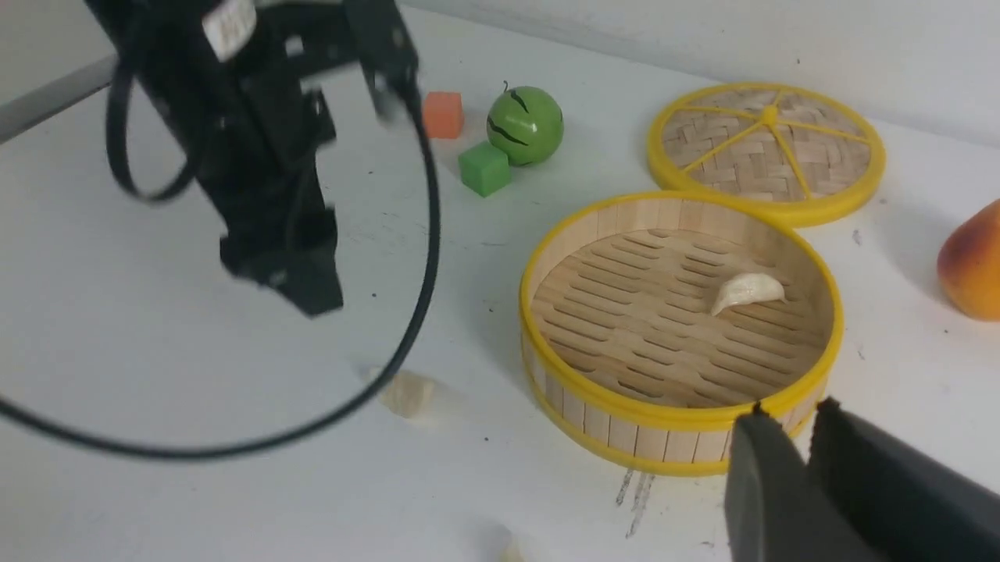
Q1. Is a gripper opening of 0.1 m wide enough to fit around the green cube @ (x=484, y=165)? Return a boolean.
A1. True

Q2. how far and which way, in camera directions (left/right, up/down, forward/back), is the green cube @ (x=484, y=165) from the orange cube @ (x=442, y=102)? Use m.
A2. 0.046 m right / 0.075 m down / 0.063 m back.

